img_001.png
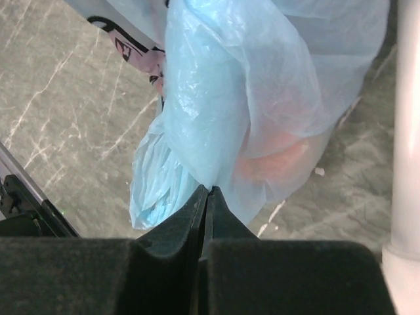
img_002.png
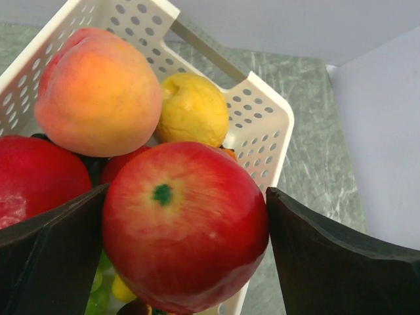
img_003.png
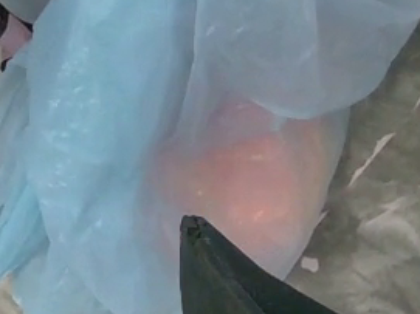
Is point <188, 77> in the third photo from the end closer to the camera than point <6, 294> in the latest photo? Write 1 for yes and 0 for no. 1
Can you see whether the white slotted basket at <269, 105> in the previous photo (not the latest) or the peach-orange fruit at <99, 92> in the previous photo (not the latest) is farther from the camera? The white slotted basket
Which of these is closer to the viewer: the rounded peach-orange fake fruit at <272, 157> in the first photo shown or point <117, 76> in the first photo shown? The rounded peach-orange fake fruit at <272, 157> in the first photo shown
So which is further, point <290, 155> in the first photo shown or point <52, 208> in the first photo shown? Point <52, 208> in the first photo shown
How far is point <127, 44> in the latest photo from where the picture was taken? 7 inches
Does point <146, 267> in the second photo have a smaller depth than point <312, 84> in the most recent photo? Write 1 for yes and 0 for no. 1
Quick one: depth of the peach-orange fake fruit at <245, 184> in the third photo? 8 inches
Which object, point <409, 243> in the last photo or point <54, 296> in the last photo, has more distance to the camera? Point <409, 243> in the last photo
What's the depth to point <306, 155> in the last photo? 9 inches
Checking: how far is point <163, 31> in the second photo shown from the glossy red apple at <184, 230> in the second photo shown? 8 inches
